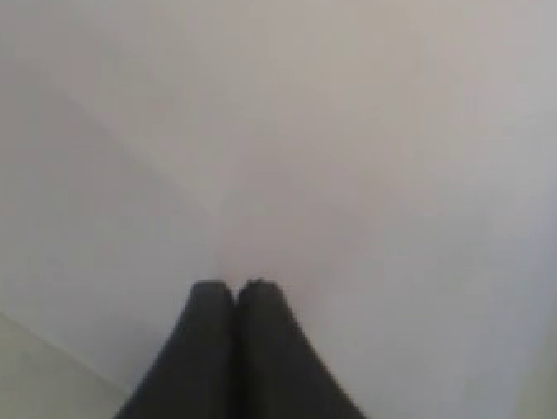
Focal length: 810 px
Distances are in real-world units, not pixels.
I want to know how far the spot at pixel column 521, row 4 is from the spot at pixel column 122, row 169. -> 90mm
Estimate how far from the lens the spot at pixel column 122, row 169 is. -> 126mm
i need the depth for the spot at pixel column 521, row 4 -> 165mm
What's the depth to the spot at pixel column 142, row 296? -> 127mm
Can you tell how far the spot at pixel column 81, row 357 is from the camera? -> 122mm
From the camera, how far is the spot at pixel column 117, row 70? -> 126mm
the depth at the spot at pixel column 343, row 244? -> 144mm
